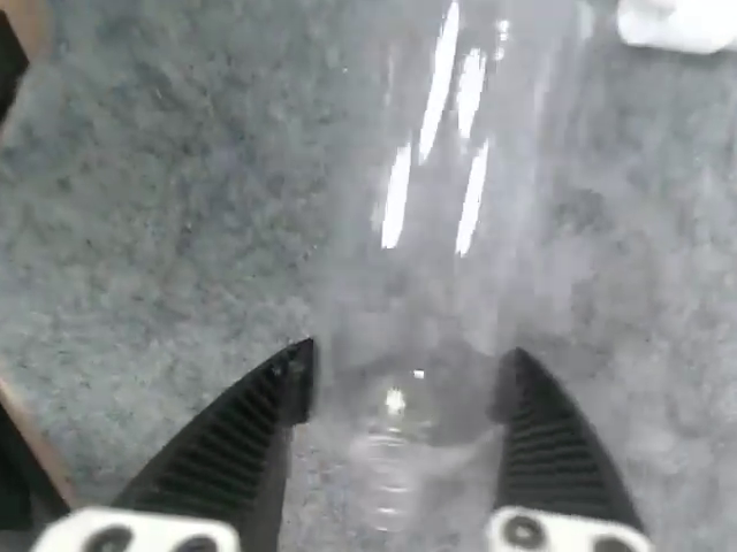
What's the depth to the surface at column 160, row 185 in centimetres?
12.1 cm

How long would a straight line from the surface at column 45, row 450 to the surface at column 99, row 337 be in centimetres?
4.1 cm

Find the distance between the surface at column 252, row 308 and the camera. I need it in centimetres.
13.1 cm

What's the camera's distance to the surface at column 99, row 337 in centimetres?
13.3 cm

Looking at this photo, what's the depth of the surface at column 614, row 312 in centimetres?
13.4 cm

What's the distance from my viewpoint to the surface at column 45, row 450 in centimetres?
14.4 cm

